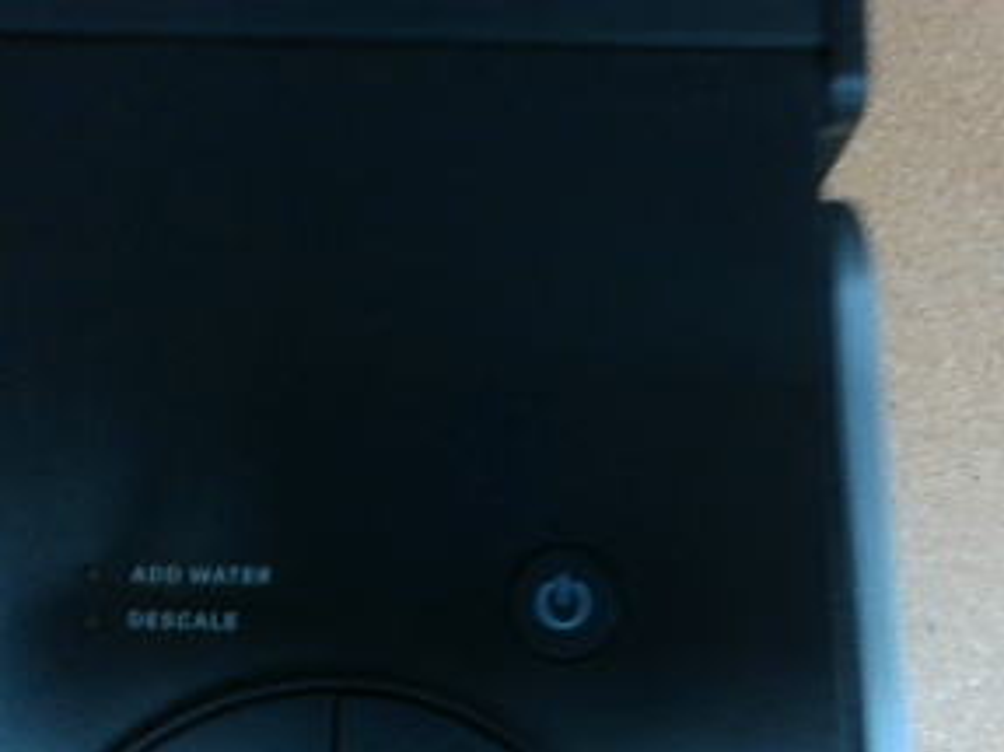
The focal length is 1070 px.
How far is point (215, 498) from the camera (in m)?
0.117
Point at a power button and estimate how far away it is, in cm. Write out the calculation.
Location: (564, 596)
Opposite edges: (566, 550), (566, 655)
Size in the image = 655 - 550 = 105 px
Physical size ≈ 1.1 cm
Depth = focal length * physical size / size in the image = 1070 * 1.1 / 105 = 11.2 cm
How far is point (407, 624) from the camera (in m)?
0.114
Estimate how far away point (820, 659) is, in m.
0.114
